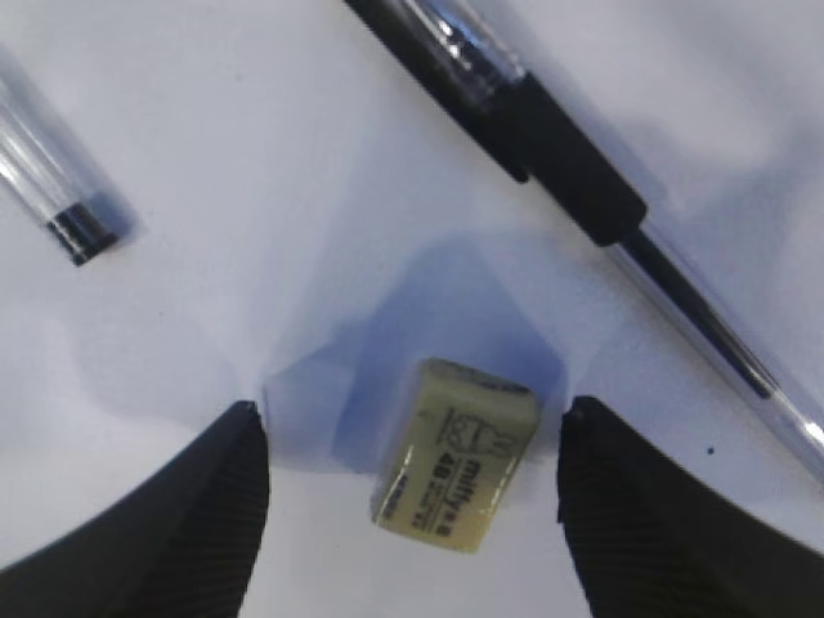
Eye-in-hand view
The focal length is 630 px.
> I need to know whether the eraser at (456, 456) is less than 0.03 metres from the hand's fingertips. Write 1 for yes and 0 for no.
1
